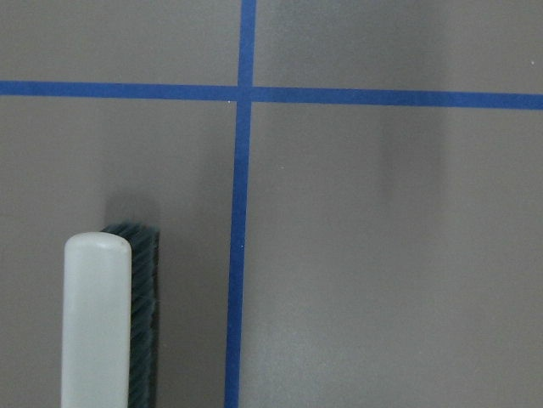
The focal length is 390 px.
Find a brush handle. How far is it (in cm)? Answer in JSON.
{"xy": [97, 257], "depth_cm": 21.7}
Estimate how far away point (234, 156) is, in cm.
26.6
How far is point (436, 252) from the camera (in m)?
0.260
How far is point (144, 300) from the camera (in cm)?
26.4
